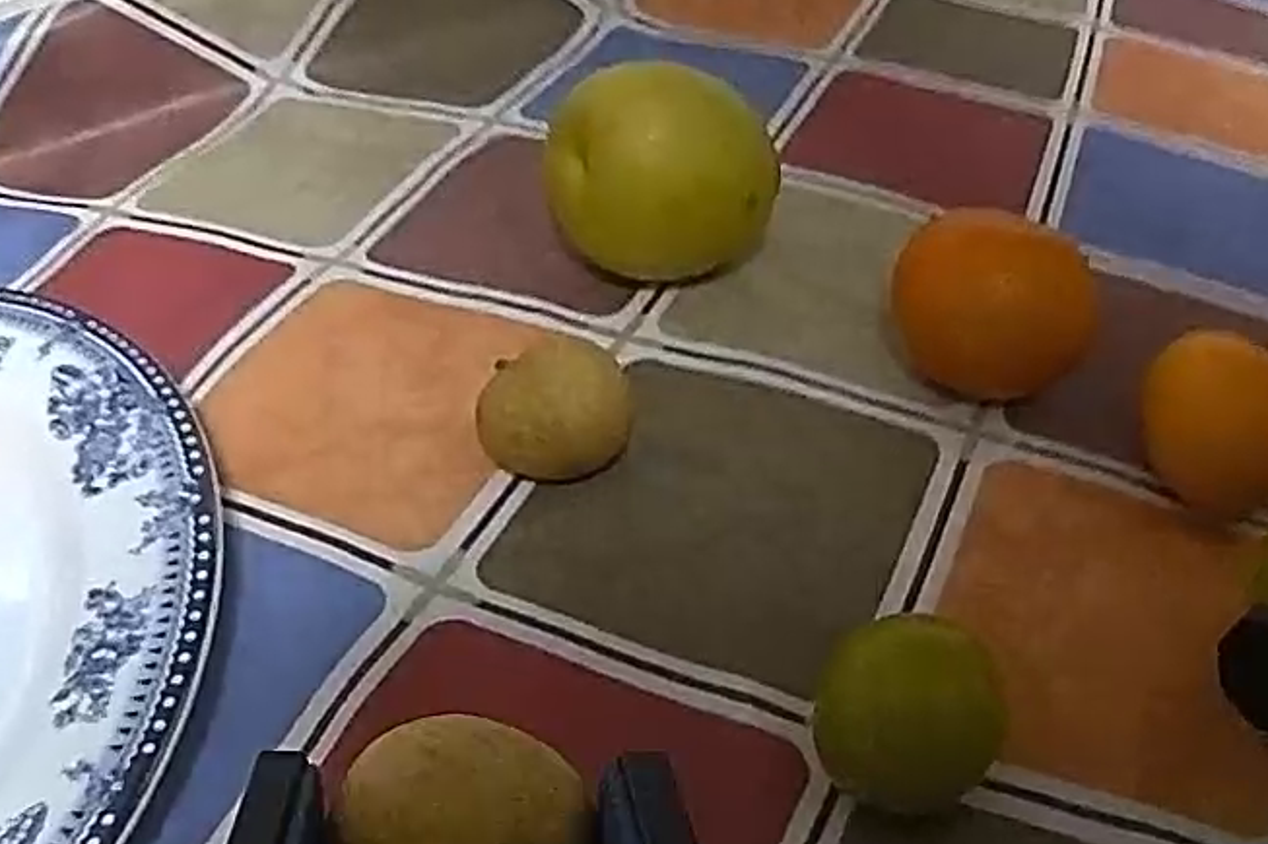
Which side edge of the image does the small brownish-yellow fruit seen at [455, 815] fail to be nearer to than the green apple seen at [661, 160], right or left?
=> Right.
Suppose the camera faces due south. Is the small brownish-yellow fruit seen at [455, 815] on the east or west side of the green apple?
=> East.
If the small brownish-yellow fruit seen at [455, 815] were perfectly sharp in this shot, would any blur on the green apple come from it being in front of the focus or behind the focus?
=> Behind the focus.
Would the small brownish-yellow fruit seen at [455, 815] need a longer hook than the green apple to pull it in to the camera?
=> No.
